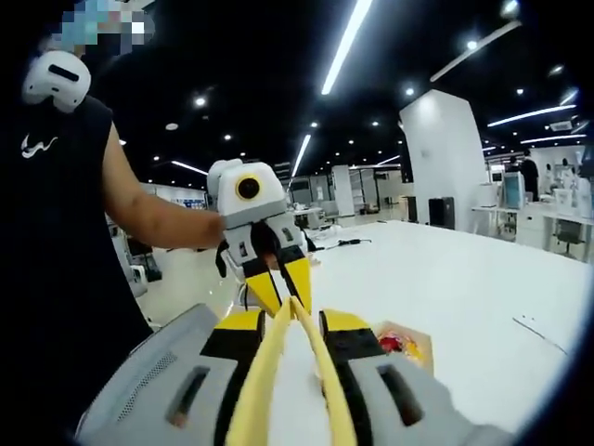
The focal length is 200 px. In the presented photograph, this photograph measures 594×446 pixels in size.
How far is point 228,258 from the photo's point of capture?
0.19 meters

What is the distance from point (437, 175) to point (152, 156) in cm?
571.0

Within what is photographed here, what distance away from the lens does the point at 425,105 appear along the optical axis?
7.004ft

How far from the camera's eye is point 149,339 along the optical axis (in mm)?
195

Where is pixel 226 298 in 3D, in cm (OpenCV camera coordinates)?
(-92.1, 100.8, 245.1)

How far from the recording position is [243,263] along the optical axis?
17.5 centimetres

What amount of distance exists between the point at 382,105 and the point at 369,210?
10.594ft

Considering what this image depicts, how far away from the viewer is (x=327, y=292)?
1.992ft

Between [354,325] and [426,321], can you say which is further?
[426,321]

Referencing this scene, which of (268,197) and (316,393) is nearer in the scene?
(268,197)

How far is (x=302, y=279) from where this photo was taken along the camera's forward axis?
161mm

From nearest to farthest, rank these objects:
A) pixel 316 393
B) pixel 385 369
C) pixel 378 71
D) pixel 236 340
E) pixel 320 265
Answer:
pixel 385 369
pixel 236 340
pixel 316 393
pixel 320 265
pixel 378 71

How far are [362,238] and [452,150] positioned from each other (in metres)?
2.19

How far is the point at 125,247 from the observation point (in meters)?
2.64

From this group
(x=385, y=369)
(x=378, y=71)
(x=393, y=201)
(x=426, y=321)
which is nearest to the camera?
(x=385, y=369)

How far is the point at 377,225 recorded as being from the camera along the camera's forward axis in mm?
1671

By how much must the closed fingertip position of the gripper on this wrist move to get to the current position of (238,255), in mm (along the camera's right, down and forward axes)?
(-66, -25, 57)

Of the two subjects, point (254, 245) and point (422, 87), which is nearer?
point (254, 245)

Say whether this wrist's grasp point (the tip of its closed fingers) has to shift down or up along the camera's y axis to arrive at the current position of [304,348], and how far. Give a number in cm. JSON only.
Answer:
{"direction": "down", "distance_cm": 20.7}

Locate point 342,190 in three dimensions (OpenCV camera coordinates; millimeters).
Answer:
(1413, -1012, 5584)

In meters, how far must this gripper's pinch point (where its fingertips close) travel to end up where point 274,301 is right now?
0.03

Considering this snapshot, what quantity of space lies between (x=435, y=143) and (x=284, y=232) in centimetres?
320.7

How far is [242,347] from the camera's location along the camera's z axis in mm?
68

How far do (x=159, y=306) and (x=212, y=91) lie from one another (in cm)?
321.1

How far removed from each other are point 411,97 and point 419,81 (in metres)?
0.48

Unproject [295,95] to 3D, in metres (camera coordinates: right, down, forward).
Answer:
(0.026, -2.046, 2.593)

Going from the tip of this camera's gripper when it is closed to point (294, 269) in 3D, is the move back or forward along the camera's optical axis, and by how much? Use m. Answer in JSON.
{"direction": "forward", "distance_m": 0.040}
